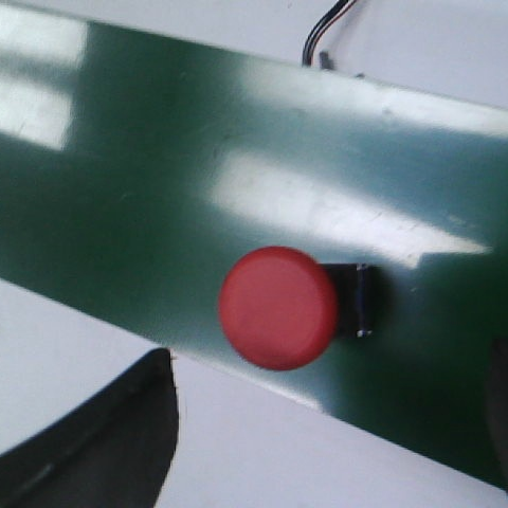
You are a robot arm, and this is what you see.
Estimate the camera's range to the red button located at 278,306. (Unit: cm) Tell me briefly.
The red button located at 278,306 is at a depth of 13.9 centimeters.
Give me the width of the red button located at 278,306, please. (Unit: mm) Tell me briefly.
The width across the red button located at 278,306 works out to 33 millimeters.
